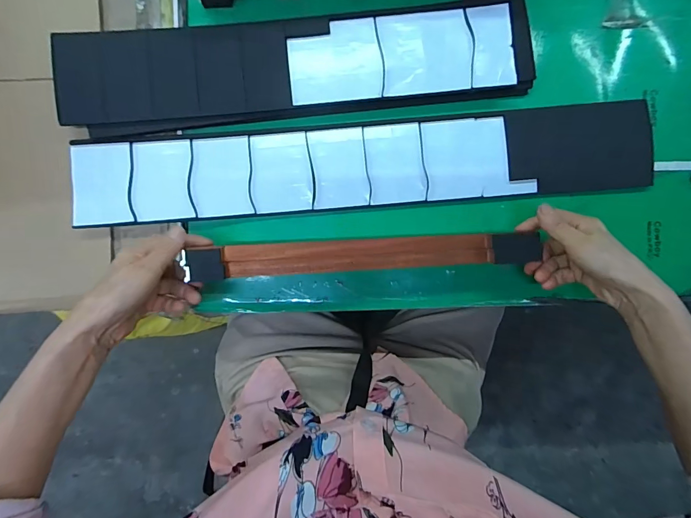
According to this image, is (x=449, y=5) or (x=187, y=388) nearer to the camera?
(x=449, y=5)

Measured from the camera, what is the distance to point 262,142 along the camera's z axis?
42.4cm

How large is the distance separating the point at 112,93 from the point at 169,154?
0.272 feet

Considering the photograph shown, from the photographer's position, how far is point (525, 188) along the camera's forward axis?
0.429 meters

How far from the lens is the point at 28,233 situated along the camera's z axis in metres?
0.423

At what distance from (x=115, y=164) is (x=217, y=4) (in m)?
0.210

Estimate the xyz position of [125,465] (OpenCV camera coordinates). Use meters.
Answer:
(-0.649, 0.610, 1.110)

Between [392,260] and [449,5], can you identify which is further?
[449,5]

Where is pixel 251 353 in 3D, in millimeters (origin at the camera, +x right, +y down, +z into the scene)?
(-133, 134, 532)

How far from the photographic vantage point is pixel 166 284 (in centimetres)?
37.5

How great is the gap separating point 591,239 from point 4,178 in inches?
24.10

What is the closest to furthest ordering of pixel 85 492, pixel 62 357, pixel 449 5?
1. pixel 62 357
2. pixel 449 5
3. pixel 85 492

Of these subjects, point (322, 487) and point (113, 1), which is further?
point (113, 1)

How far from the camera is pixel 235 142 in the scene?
423 mm

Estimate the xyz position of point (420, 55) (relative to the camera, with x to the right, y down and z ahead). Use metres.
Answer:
(0.082, -0.223, 0.413)

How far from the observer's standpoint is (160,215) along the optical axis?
413 mm

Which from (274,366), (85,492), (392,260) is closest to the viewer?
(392,260)

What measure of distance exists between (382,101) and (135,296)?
316 mm

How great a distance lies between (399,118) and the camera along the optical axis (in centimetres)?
42.4

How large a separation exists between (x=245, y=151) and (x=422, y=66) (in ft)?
0.710

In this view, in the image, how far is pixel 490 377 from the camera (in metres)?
1.118

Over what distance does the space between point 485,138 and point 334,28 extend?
0.208m

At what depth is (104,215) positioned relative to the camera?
0.407 metres
